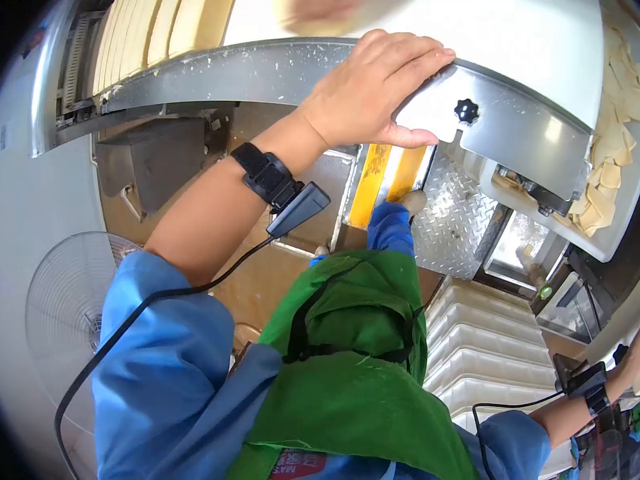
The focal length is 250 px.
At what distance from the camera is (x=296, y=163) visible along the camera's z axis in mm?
219

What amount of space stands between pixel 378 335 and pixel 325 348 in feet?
0.307

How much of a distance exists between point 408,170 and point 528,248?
2.585 ft

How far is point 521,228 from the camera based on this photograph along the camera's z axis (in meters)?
0.936

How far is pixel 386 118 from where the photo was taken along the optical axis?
18.7cm

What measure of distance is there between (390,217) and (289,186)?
744mm

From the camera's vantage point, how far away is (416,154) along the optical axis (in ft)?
3.113

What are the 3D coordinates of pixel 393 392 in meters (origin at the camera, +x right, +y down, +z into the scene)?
(0.064, 0.140, 0.186)

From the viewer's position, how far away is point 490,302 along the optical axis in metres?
1.006

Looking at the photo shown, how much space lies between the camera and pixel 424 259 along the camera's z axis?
3.774 ft

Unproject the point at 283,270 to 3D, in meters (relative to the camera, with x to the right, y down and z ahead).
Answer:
(-0.276, 0.226, 1.831)

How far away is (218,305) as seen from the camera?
0.224m

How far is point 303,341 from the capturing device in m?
0.363

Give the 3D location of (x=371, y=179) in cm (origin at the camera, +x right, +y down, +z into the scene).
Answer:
(22.7, -26.9, 105.6)

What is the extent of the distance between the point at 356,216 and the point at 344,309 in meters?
0.773

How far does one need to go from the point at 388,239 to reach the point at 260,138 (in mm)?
667

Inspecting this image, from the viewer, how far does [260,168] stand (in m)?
0.206
